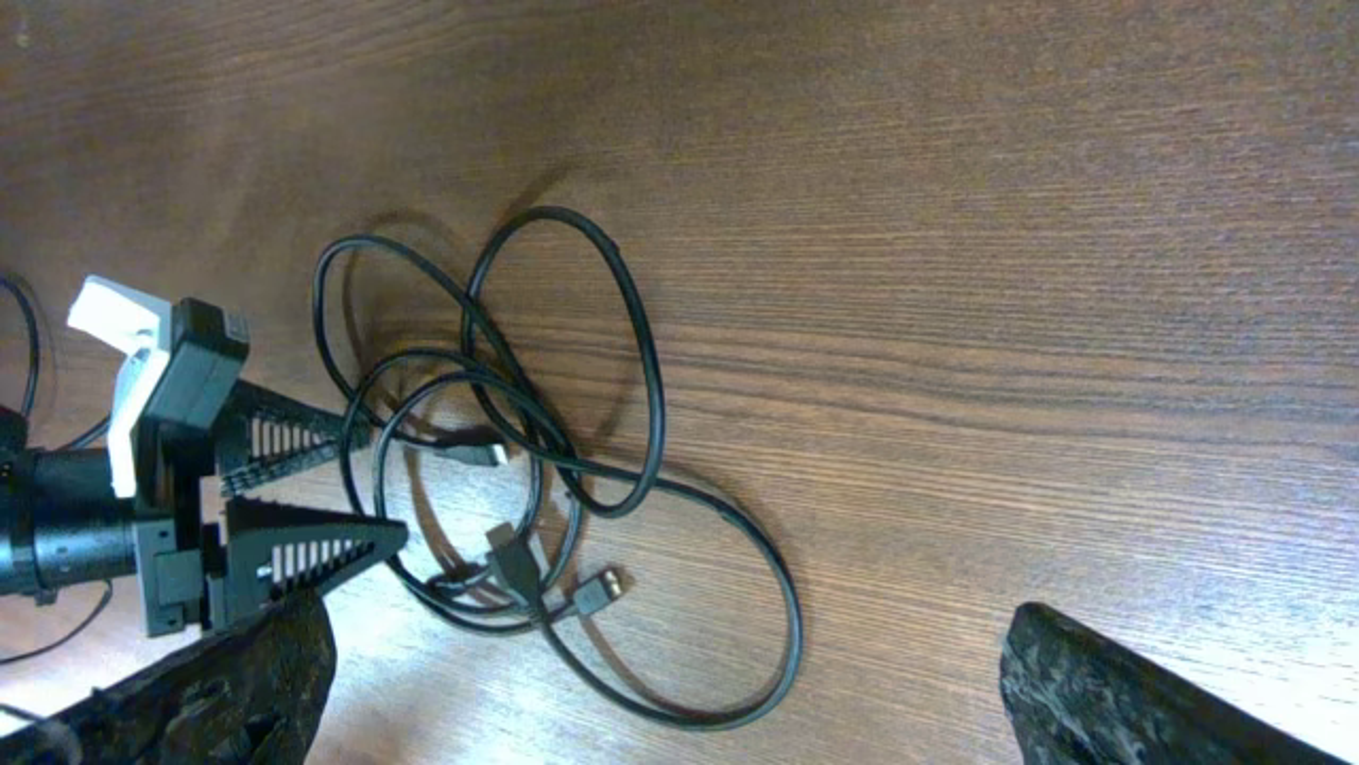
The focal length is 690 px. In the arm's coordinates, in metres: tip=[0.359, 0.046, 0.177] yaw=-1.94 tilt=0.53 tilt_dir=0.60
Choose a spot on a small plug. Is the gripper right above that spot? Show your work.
Small plug: pixel (597, 593)
Spot straight below the gripper: (892, 415)
Error right in the picture ~ -0.130 m
Error up in the picture ~ -0.097 m
Picture right, in the arm's axes = (cos(yaw), sin(yaw)) = (cos(-1.94), sin(-1.94)) = (-0.361, -0.933)
Picture up, in the arm's axes = (-sin(yaw), cos(yaw)) = (0.933, -0.361)
Move = error right * picture right + error up * picture up = -0.130 * (-0.361, -0.933) + (-0.097) * (0.933, -0.361) = (-0.044, 0.156) m
New position = tip + move = (0.359, 0.046) + (-0.044, 0.156) = (0.315, 0.202) m
Length of the move = sqrt((-0.044)**2 + 0.156**2) = 0.162 m
Lined up (within 0.02 m)? 0.162 >= 0.02, so no
